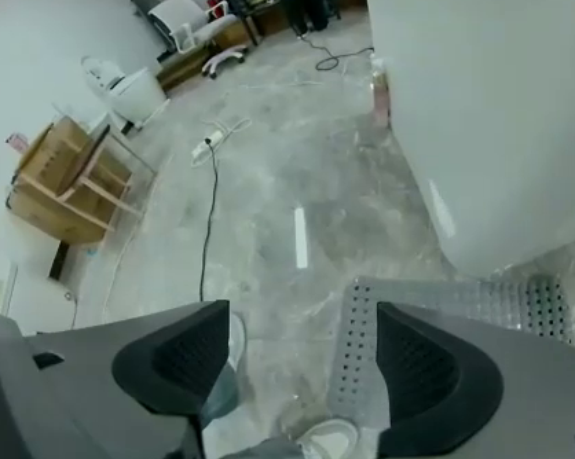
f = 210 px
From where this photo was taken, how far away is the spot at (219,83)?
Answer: about 60.0 inches
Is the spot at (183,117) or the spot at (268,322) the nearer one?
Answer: the spot at (268,322)
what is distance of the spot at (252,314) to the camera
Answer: about 24.2 inches
